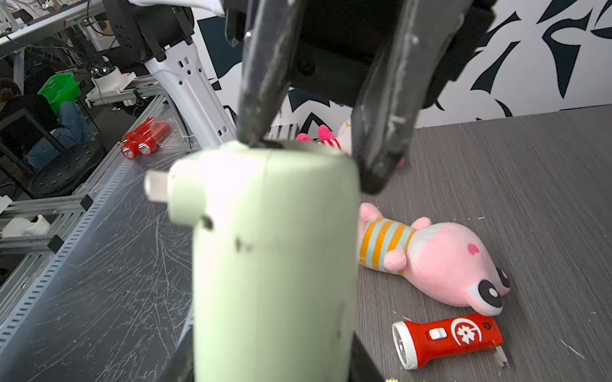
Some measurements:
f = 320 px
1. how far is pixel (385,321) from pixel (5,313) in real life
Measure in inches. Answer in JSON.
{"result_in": 27.8}
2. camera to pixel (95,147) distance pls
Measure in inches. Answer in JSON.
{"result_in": 51.1}
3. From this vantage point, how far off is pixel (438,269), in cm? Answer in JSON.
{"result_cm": 41.9}
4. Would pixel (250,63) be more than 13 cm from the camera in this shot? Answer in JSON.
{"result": false}
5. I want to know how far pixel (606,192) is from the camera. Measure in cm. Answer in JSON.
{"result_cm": 53.7}
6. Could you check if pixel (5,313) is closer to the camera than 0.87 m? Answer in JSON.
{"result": true}
